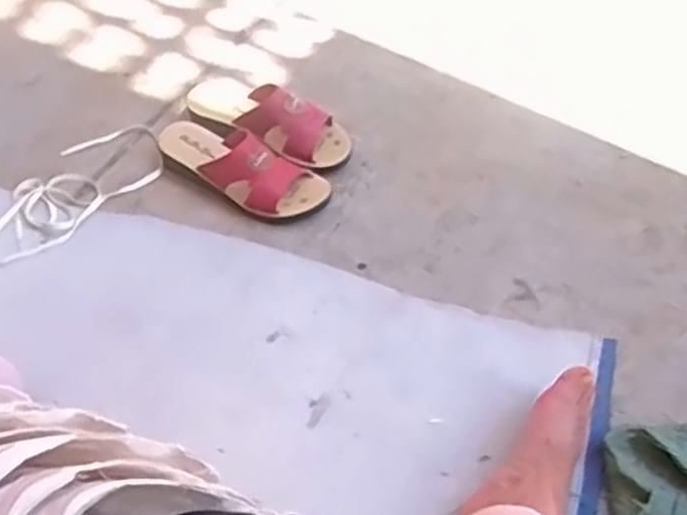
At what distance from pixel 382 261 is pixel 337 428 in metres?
0.219

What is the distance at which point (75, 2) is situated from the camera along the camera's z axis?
118.3 centimetres

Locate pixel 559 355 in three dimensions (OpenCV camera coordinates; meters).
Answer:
(0.233, 0.106, 0.861)

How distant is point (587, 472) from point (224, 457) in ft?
1.185

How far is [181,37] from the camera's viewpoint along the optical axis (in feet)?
3.770

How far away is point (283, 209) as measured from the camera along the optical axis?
940mm

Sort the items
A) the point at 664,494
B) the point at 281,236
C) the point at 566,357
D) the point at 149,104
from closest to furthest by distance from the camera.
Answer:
1. the point at 664,494
2. the point at 566,357
3. the point at 281,236
4. the point at 149,104

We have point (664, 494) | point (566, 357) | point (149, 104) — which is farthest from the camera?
point (149, 104)

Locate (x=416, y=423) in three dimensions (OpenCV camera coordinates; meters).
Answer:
(0.074, 0.169, 0.810)

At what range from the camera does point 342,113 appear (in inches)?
41.90

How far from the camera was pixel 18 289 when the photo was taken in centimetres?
88.4

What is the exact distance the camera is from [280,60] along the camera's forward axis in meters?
1.120

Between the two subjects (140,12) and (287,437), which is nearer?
(287,437)

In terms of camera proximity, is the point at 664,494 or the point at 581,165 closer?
the point at 664,494

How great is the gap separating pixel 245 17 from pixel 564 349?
676 mm

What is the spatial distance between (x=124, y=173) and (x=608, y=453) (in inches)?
25.72

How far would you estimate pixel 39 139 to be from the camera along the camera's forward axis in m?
1.027

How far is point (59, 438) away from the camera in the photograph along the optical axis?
0.526 m

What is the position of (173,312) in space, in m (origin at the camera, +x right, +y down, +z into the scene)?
(-0.187, 0.061, 0.867)

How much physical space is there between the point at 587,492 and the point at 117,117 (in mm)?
735

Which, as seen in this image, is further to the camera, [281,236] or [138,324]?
[281,236]

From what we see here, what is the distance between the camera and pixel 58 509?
48.0cm

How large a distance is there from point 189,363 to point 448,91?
536 millimetres
